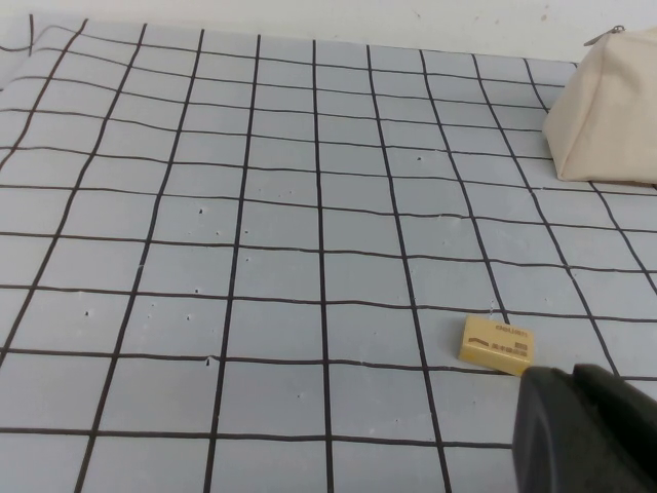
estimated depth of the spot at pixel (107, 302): 30.4 cm.
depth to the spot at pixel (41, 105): 42.4 cm.
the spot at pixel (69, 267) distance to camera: 32.0 cm.
